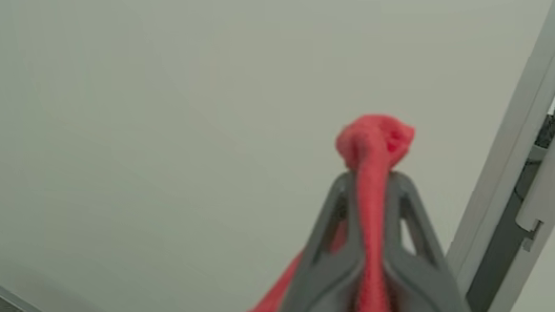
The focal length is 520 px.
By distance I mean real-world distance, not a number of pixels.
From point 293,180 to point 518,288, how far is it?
0.274m

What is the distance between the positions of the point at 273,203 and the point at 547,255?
0.310 meters

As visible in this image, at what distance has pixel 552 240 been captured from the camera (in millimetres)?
463

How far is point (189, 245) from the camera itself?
0.696m

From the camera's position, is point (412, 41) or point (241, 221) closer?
point (412, 41)

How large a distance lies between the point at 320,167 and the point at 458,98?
0.562ft

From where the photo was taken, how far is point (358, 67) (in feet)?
1.736

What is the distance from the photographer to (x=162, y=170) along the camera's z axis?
69.5cm

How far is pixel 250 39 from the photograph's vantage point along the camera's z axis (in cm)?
59.1

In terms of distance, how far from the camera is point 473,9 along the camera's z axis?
460mm

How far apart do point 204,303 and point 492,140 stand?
0.436m

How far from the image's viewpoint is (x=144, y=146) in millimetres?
703

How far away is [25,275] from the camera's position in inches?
35.08

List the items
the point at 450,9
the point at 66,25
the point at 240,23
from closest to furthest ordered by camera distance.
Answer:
the point at 450,9
the point at 240,23
the point at 66,25

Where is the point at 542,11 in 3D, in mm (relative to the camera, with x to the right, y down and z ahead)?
(232, -130, 430)

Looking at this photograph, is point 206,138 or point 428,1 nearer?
point 428,1

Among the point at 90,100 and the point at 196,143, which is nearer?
the point at 196,143

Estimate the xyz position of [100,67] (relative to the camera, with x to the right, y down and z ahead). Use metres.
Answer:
(-0.218, -0.110, 0.717)

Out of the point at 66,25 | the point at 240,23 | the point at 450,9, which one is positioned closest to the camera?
the point at 450,9

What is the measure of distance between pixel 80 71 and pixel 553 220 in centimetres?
60.9

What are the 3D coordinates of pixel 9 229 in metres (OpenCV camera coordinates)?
(-0.413, 0.118, 0.888)

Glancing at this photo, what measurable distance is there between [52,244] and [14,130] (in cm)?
17.3

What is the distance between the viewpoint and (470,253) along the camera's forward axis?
506mm
